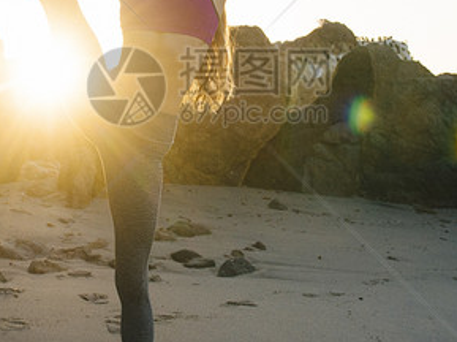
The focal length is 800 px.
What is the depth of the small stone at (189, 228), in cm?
682.0
